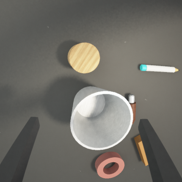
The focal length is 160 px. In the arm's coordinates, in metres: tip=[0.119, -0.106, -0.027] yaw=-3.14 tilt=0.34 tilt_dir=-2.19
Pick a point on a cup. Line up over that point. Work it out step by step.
Cup: pixel (100, 118)
Spot straight below the gripper: (78, 99)
Gap right in the picture: about 0.038 m
Gap up in the picture: about -0.039 m
Picture right, in the arm's axes = (cos(yaw), sin(yaw)) = (cos(-3.14), sin(-3.14)) = (-1.000, -0.002)
Picture up, in the arm's axes = (-sin(yaw), cos(yaw)) = (0.002, -1.000)
Move = gap right * picture right + gap up * picture up = 0.038 * (-1.000, -0.002) + (-0.039) * (0.002, -1.000) = (-0.038, 0.039) m
Goal = tip + move = (0.119, -0.106) + (-0.038, 0.039) = (0.081, -0.067) m
Length of the move = sqrt((-0.038)^2 + 0.039^2) = 0.054 m
Lined up to begin with (within 0.02 m)? 0.054 >= 0.02, so no
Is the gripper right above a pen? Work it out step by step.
Pen: pixel (158, 68)
Spot straight below the gripper: (78, 99)
Gap right in the picture: about 0.139 m
Gap up in the picture: about 0.041 m
Picture right, in the arm's axes = (cos(yaw), sin(yaw)) = (cos(-3.14), sin(-3.14)) = (-1.000, -0.002)
Picture up, in the arm's axes = (-sin(yaw), cos(yaw)) = (0.002, -1.000)
Move = gap right * picture right + gap up * picture up = 0.139 * (-1.000, -0.002) + 0.041 * (0.002, -1.000) = (-0.139, -0.041) m
Goal = tip + move = (0.119, -0.106) + (-0.139, -0.041) = (-0.020, -0.147) m
Length of the move = sqrt((-0.139)^2 + (-0.041)^2) = 0.145 m
Lined up (within 0.02 m)? 0.145 >= 0.02, so no
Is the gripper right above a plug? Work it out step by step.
Plug: pixel (132, 105)
Spot straight below the gripper: (78, 99)
Gap right in the picture: about 0.092 m
Gap up in the picture: about -0.020 m
Picture right, in the arm's axes = (cos(yaw), sin(yaw)) = (cos(-3.14), sin(-3.14)) = (-1.000, -0.002)
Picture up, in the arm's axes = (-sin(yaw), cos(yaw)) = (0.002, -1.000)
Move = gap right * picture right + gap up * picture up = 0.092 * (-1.000, -0.002) + (-0.020) * (0.002, -1.000) = (-0.092, 0.020) m
Goal = tip + move = (0.119, -0.106) + (-0.092, 0.020) = (0.027, -0.086) m
Length of the move = sqrt((-0.092)^2 + 0.020^2) = 0.094 m
Lined up (within 0.02 m)? 0.094 >= 0.02, so no
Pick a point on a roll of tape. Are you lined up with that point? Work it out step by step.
Roll of tape: pixel (106, 160)
Spot straight below the gripper: (78, 99)
Gap right in the picture: about 0.053 m
Gap up in the picture: about -0.123 m
Picture right, in the arm's axes = (cos(yaw), sin(yaw)) = (cos(-3.14), sin(-3.14)) = (-1.000, -0.002)
Picture up, in the arm's axes = (-sin(yaw), cos(yaw)) = (0.002, -1.000)
Move = gap right * picture right + gap up * picture up = 0.053 * (-1.000, -0.002) + (-0.123) * (0.002, -1.000) = (-0.053, 0.123) m
Goal = tip + move = (0.119, -0.106) + (-0.053, 0.123) = (0.066, 0.017) m
Length of the move = sqrt((-0.053)^2 + 0.123^2) = 0.134 m
Lined up (within 0.02 m)? 0.134 >= 0.02, so no
